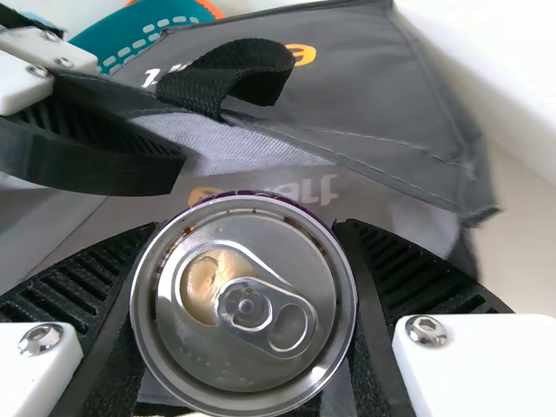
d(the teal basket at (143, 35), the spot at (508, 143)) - 65cm
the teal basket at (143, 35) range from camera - 66cm
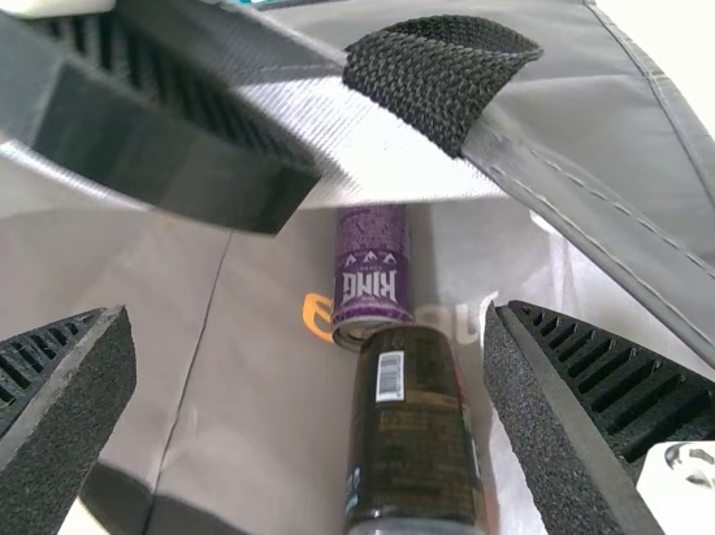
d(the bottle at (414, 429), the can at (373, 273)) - 11cm
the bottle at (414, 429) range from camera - 26cm
